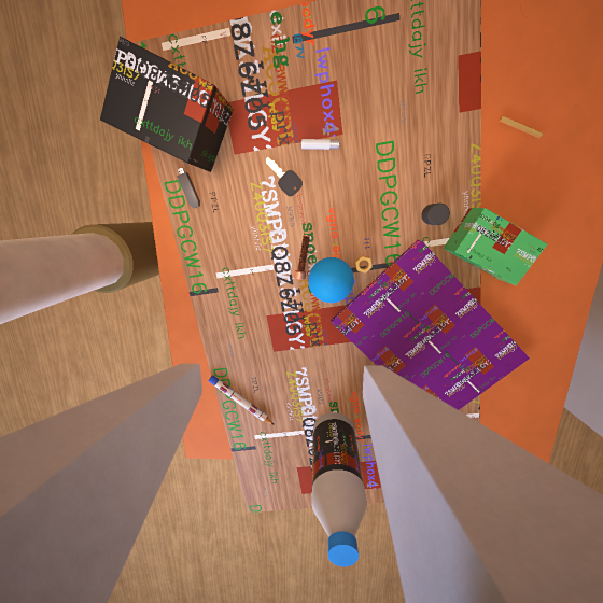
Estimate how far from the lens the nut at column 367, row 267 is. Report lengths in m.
approx. 0.39 meters
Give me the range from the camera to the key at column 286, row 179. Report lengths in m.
approx. 0.37 meters
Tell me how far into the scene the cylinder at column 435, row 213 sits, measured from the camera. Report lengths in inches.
approx. 14 inches
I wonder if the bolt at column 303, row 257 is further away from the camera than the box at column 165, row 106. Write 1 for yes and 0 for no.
1
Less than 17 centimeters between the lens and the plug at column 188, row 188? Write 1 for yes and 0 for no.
0
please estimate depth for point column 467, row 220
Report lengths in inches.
approx. 14 inches
